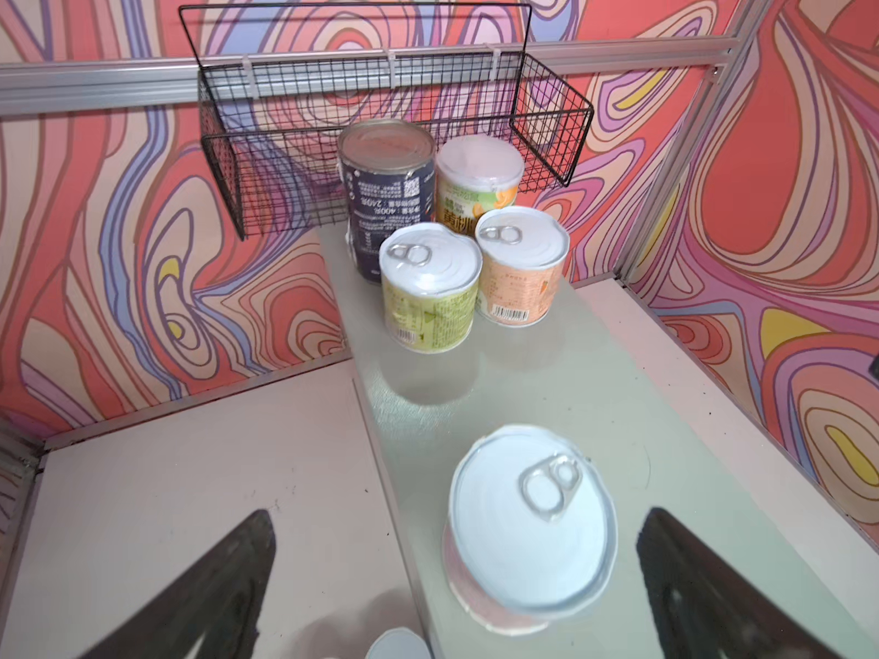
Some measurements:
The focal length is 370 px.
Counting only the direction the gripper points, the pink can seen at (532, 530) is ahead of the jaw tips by 4.5 centimetres.
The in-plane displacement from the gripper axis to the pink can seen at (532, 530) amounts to 3.5 centimetres right and 6.1 centimetres down.
